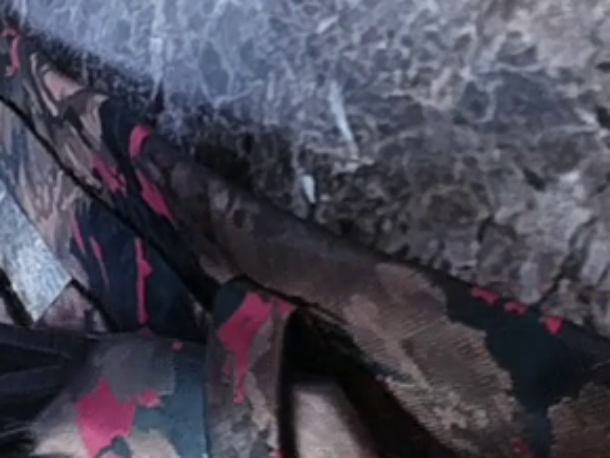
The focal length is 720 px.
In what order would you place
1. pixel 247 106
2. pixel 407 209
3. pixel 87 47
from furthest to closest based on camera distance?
pixel 87 47 > pixel 247 106 > pixel 407 209

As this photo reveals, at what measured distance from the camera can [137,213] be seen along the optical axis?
14.3cm

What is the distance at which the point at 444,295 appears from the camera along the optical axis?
83 mm

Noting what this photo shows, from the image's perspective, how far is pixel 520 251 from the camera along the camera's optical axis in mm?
79

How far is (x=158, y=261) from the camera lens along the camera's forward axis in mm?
137

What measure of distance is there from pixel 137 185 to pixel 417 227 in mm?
68

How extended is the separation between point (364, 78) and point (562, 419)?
51 mm

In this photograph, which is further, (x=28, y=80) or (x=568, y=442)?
(x=28, y=80)

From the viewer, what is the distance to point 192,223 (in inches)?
4.86

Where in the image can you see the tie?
(242, 396)

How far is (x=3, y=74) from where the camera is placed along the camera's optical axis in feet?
0.684

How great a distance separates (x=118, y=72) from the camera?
15.5 centimetres

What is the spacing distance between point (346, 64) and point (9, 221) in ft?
0.624

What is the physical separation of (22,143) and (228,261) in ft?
0.353

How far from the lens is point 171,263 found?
133 mm

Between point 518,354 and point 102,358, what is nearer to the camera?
point 518,354

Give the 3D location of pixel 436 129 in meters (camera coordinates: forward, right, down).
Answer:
(0.086, 0.016, -0.012)

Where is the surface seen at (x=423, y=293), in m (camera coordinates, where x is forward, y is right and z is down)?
(0.085, 0.014, 0.008)
